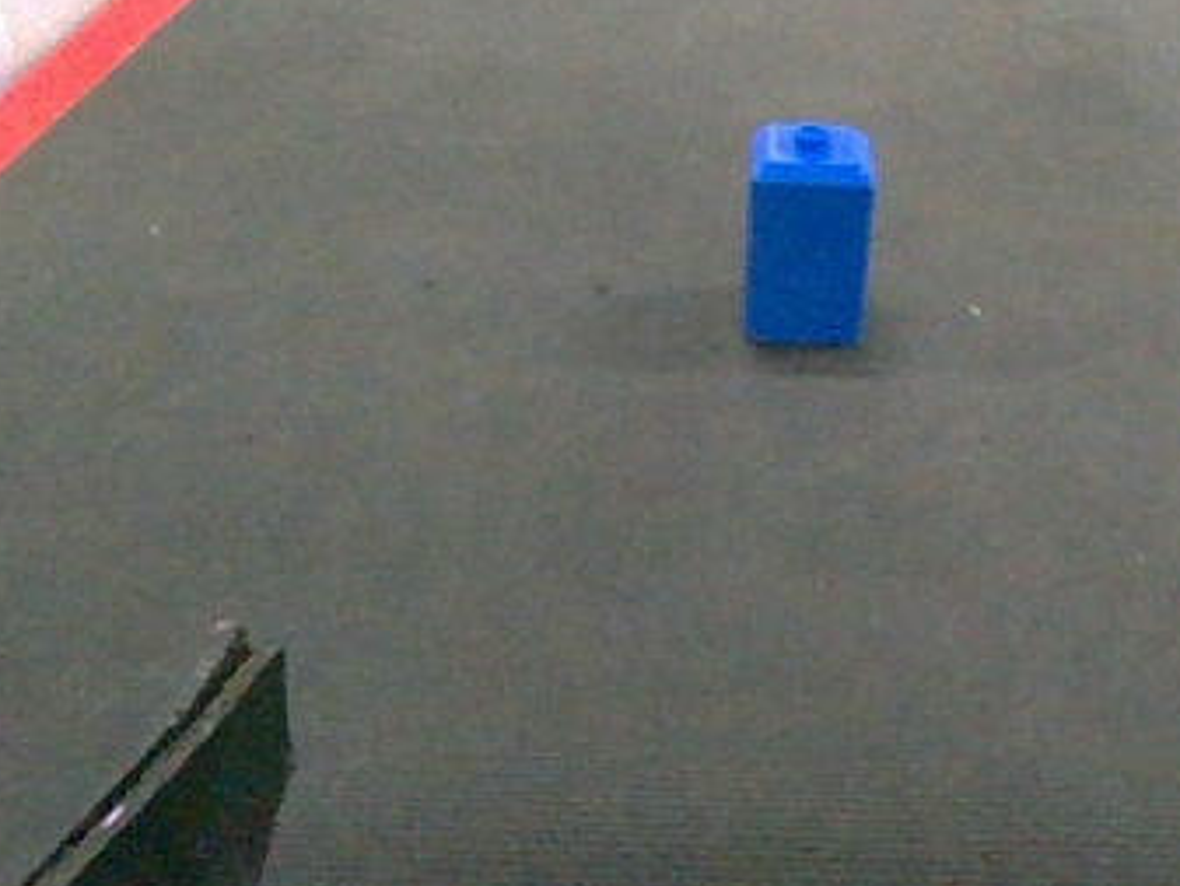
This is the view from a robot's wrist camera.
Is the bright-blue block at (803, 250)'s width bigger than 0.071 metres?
Nope.
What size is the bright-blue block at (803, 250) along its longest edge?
0.084 metres.
